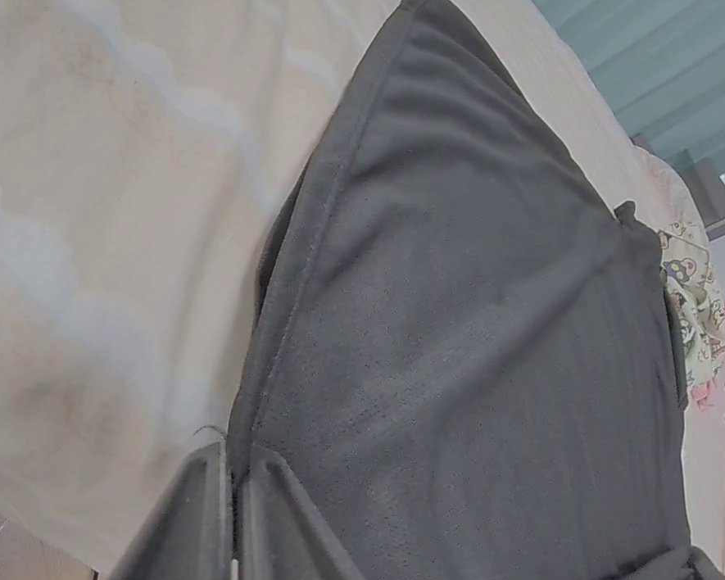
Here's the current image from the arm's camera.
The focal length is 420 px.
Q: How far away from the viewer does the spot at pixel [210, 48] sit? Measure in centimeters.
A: That's 13.9 cm.
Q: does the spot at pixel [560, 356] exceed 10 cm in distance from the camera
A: Yes.
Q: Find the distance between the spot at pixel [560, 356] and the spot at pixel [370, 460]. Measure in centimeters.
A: Around 17.1 cm.
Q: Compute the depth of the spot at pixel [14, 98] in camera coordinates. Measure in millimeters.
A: Its depth is about 83 mm.
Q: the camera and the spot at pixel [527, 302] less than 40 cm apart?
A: Yes.
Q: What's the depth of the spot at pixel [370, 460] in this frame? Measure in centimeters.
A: The camera is 13.1 cm from the spot at pixel [370, 460].
